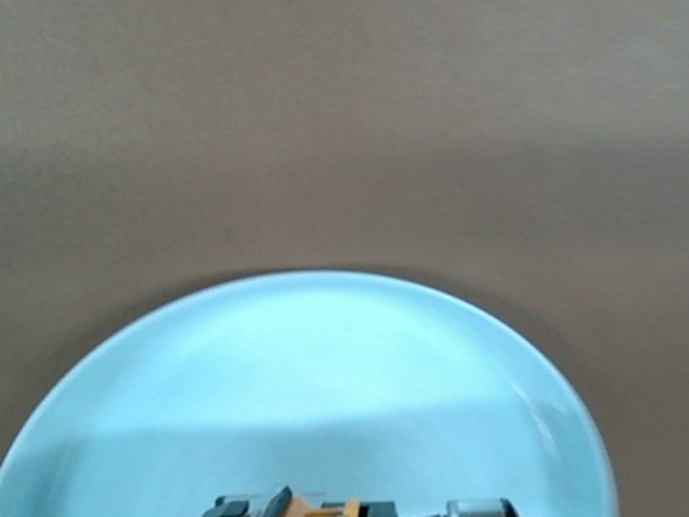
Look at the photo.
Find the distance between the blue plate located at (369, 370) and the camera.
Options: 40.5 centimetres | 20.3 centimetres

20.3 centimetres

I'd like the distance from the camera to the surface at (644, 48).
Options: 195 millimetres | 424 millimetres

195 millimetres

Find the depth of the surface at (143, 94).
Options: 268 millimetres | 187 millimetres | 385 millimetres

187 millimetres

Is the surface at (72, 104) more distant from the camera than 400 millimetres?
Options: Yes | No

No

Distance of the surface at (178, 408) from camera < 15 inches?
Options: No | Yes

Yes

